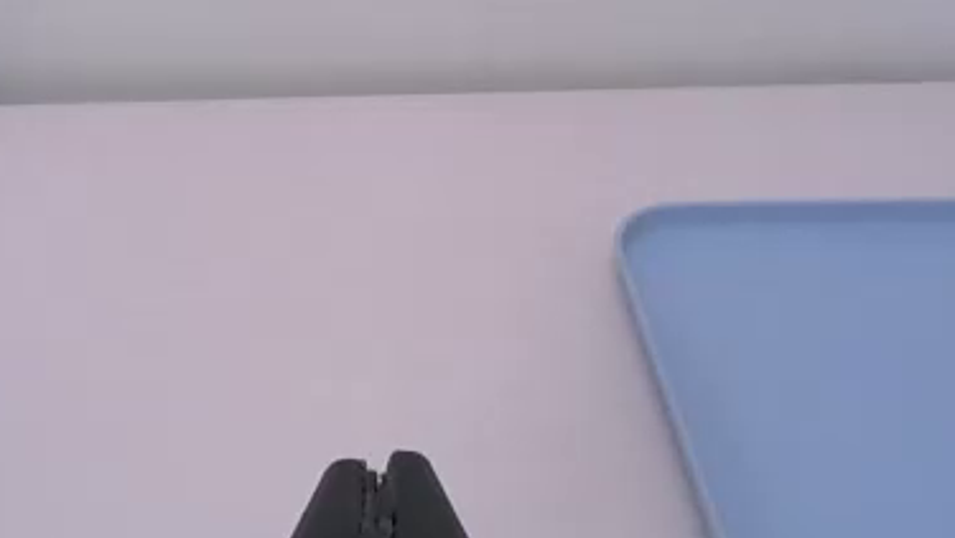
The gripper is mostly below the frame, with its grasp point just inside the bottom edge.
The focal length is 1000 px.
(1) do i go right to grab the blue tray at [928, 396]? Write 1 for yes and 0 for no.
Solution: 1
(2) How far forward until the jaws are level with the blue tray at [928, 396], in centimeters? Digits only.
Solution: 22.0
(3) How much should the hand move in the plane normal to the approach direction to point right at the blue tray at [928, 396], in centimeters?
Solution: 20.3 right / 17.0 down
